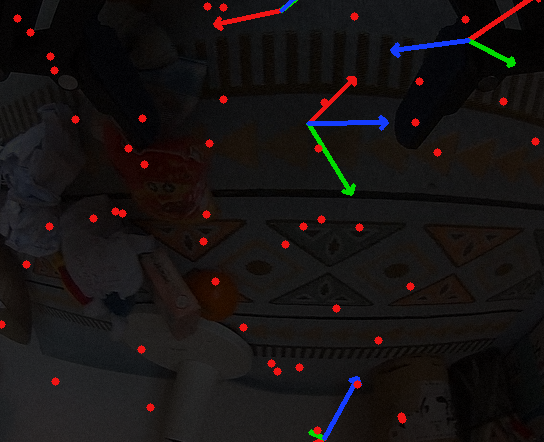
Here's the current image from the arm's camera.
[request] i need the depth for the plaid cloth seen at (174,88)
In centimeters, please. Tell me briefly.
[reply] Looks like 12.1 centimeters.
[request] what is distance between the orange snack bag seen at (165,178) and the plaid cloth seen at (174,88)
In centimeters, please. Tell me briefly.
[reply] Just about 4.4 centimeters.
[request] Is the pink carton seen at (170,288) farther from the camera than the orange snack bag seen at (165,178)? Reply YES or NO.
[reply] YES
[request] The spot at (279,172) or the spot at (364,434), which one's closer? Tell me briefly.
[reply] The spot at (279,172).
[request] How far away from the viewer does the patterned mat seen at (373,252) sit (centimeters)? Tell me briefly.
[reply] Its depth is about 18.9 centimeters.
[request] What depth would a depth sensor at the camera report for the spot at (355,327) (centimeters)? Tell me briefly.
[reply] It's about 25.1 centimeters away.
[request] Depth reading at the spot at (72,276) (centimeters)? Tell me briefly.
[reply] It's 15.7 centimeters away.
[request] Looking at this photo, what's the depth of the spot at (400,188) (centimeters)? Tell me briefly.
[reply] 15.5 centimeters, roughly.
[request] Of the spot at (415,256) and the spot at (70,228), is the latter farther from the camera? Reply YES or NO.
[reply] NO
